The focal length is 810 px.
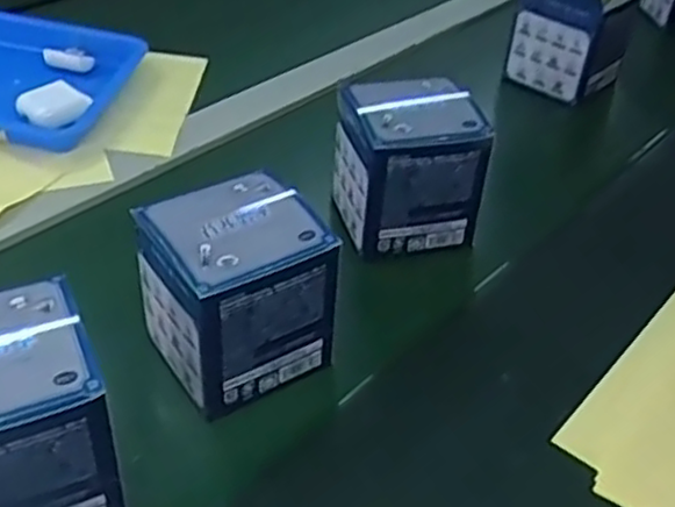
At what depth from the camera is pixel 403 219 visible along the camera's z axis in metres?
0.52

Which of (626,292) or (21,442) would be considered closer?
(21,442)

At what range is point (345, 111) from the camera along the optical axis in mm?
533

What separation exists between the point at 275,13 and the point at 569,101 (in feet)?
0.97

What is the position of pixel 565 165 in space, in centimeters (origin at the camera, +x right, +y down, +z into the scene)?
(21.7, -8.4, 77.1)

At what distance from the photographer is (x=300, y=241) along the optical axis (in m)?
0.41

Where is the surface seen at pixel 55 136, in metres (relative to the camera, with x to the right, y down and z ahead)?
(-0.209, -0.086, 0.598)

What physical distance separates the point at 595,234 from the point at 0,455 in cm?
62.7

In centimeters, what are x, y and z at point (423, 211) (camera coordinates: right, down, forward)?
(5.5, -2.7, 51.9)

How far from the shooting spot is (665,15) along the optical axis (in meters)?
0.83

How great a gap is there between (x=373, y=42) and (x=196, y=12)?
0.694ft

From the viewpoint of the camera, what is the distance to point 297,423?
1.502 feet

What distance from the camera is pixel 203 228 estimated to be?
0.41 meters

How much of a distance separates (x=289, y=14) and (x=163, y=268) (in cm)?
44.6

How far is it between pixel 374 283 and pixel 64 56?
35.2 centimetres

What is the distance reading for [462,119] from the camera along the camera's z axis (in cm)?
50.7

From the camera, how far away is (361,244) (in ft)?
1.77

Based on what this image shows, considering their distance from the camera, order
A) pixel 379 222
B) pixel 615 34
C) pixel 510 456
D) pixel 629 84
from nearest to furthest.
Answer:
1. pixel 510 456
2. pixel 379 222
3. pixel 615 34
4. pixel 629 84

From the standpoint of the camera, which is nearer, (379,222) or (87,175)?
(379,222)

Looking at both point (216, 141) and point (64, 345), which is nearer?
point (64, 345)

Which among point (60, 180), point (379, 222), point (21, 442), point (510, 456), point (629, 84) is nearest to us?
point (21, 442)

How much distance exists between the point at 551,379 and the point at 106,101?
1.964 ft

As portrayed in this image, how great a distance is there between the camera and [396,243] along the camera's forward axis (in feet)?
1.76
